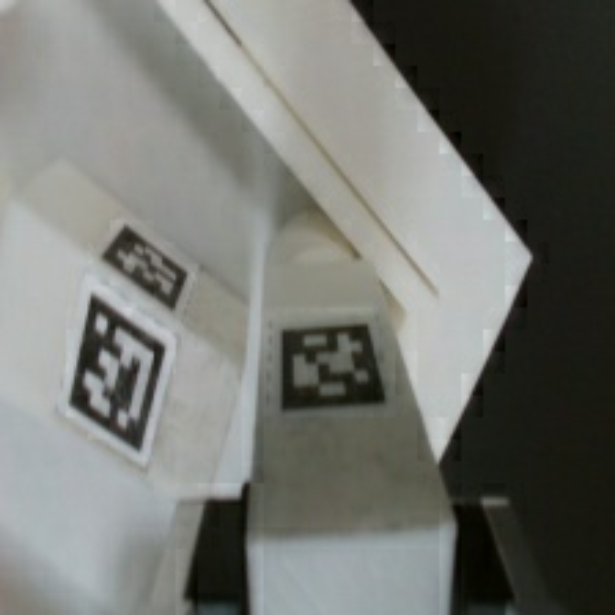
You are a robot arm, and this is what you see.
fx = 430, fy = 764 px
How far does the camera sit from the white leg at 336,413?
7.5 centimetres
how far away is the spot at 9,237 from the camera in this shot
10.9 centimetres
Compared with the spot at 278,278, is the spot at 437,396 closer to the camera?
no
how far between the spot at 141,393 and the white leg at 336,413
6.7 centimetres
